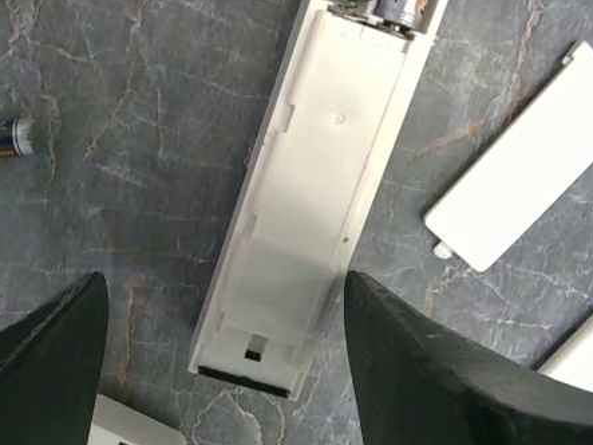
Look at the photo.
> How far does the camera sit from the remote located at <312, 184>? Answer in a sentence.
The distance from the camera to the remote located at <312, 184> is 5.3 inches.
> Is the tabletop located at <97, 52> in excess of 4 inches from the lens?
yes
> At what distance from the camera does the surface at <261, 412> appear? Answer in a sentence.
The surface at <261, 412> lies at roughly 6.8 inches from the camera.
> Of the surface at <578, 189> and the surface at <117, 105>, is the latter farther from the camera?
no
